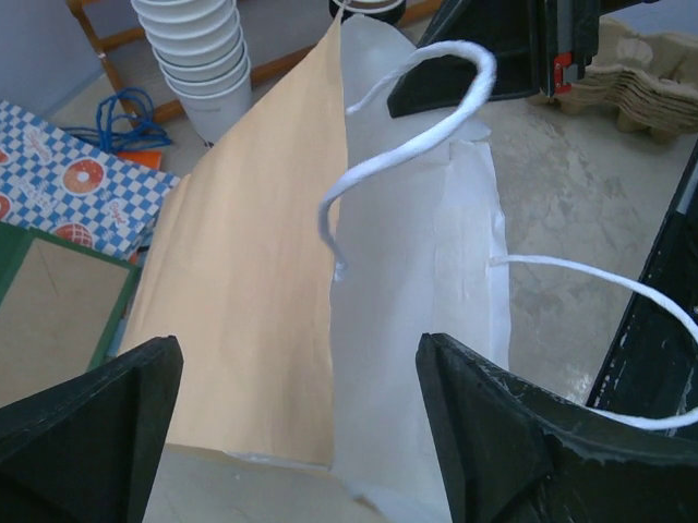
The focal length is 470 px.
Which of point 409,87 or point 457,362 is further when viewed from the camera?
point 409,87

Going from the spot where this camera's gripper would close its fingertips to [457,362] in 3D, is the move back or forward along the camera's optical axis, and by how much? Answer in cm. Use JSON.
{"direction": "back", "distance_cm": 2.7}

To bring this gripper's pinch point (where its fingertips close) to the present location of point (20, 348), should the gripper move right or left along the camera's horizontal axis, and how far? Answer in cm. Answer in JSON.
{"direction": "left", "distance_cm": 27.6}

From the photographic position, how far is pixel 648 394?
433mm

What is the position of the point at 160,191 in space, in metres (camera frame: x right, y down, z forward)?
(-0.199, -0.074, 0.483)

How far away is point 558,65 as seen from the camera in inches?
9.11

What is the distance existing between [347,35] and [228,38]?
22.4 centimetres

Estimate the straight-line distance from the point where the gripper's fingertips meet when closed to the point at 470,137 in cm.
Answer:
20.1

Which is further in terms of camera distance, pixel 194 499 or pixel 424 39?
pixel 194 499

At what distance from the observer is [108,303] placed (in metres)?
0.425

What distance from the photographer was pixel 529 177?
1.805ft

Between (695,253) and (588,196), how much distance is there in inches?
4.56

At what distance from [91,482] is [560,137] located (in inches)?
23.93

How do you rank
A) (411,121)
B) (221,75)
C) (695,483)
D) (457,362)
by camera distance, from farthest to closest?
(221,75)
(411,121)
(457,362)
(695,483)

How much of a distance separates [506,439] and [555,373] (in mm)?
400

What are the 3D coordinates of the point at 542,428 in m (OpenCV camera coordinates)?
(0.031, 0.027, 0.077)

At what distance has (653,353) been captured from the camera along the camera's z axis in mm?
452

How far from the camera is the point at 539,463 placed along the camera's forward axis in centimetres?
7.5

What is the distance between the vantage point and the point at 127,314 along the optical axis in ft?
1.453

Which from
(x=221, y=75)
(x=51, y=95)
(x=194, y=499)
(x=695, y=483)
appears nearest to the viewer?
(x=695, y=483)

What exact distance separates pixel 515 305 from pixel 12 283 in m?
0.476

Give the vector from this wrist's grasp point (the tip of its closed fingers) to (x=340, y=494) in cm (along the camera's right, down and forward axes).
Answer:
(0.8, 17.2, 24.8)

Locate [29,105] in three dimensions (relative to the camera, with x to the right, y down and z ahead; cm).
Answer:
(-41.8, -20.5, 58.9)

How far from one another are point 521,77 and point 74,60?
61.6cm

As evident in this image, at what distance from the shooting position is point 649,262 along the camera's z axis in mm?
499

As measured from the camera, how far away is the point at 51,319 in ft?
1.337

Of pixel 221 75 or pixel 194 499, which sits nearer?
pixel 194 499
